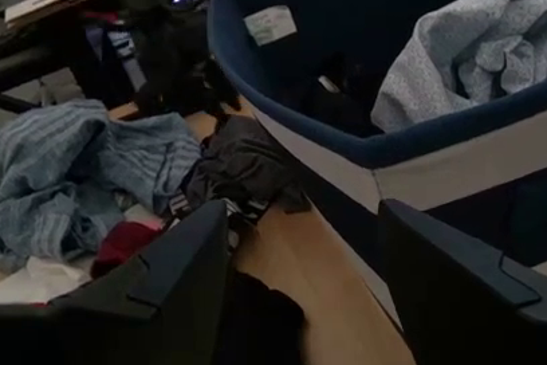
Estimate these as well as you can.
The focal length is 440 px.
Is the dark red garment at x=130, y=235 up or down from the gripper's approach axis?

Move down.

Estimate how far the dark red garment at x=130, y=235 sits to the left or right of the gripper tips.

I'd say 15.2cm left.

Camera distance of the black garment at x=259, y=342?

That's 33.4cm.

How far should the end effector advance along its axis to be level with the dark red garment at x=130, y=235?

About 31.6cm along the axis.

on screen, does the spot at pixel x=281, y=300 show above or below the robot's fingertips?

In the 2D image, the spot at pixel x=281, y=300 is below the robot's fingertips.

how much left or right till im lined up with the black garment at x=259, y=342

About 1.0cm left, I think.

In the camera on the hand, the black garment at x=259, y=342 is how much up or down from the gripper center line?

20.5cm down in the tool frame.

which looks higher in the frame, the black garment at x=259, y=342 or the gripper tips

The gripper tips are higher in the frame.

